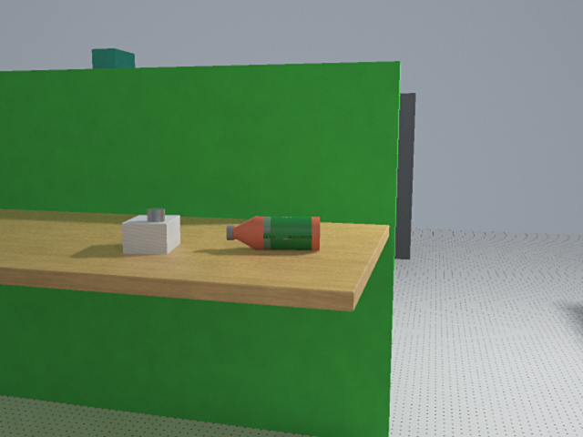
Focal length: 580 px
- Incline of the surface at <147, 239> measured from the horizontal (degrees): 90
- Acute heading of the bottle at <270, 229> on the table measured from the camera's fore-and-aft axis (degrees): 89
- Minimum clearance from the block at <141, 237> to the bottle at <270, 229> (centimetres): 11
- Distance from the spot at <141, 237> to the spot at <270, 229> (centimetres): 24
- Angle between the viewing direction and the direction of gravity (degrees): 82
